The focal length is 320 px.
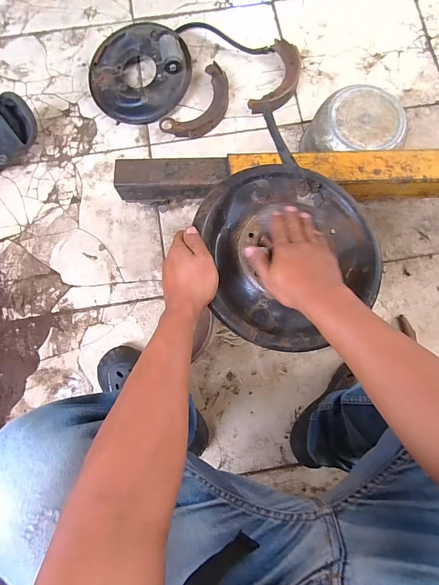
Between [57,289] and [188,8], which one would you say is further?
[188,8]

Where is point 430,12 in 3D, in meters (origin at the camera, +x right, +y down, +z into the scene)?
(0.583, -0.772, 0.879)

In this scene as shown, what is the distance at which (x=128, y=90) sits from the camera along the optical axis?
813mm

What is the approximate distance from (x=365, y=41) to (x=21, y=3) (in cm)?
96.3

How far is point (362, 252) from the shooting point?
18.05 inches

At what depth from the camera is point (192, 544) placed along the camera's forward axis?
298 mm

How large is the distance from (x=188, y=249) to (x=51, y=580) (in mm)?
313

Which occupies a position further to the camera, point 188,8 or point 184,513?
point 188,8

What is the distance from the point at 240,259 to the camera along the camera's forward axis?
440 millimetres

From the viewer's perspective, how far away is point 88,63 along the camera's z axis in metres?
0.860

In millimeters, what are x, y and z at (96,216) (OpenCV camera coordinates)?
(-305, -188, 792)

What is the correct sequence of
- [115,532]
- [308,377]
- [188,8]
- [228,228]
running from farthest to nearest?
[188,8] > [308,377] > [228,228] > [115,532]

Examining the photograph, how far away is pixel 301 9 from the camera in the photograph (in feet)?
2.920

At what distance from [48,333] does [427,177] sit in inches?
34.19

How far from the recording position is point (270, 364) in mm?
719

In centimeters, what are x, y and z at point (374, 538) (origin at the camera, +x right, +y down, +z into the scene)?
(15.7, 24.9, 32.3)

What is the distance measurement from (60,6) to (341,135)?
2.876 ft

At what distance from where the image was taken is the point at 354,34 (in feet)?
2.874

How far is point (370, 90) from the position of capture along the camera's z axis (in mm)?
705

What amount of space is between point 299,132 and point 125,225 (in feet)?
1.662

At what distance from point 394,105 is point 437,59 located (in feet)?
1.144

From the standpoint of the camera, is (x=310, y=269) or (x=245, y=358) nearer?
(x=310, y=269)

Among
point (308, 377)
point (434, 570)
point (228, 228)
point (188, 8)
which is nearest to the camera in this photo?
point (434, 570)
